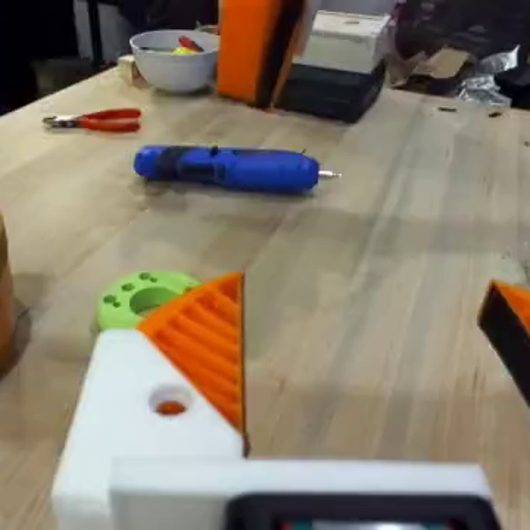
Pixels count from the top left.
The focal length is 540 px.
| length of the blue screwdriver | 237 millimetres |
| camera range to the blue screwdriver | 575 millimetres |
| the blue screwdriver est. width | 43 millimetres |
